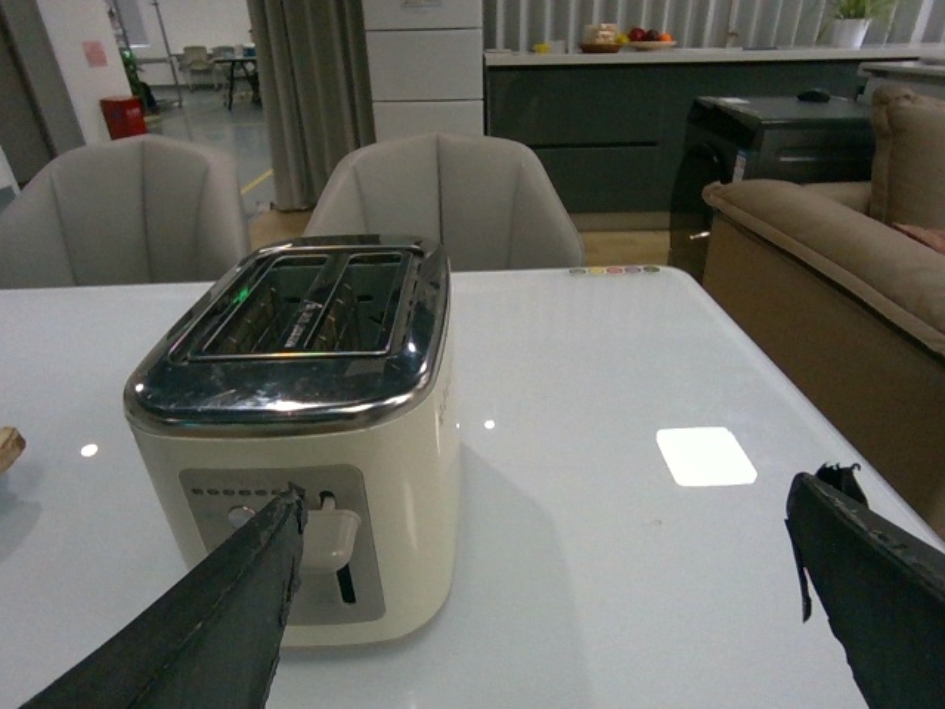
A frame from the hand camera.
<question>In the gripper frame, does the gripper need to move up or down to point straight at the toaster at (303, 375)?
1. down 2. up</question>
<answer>1.</answer>
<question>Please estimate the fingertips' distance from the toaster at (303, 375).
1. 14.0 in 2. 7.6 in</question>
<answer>2.</answer>
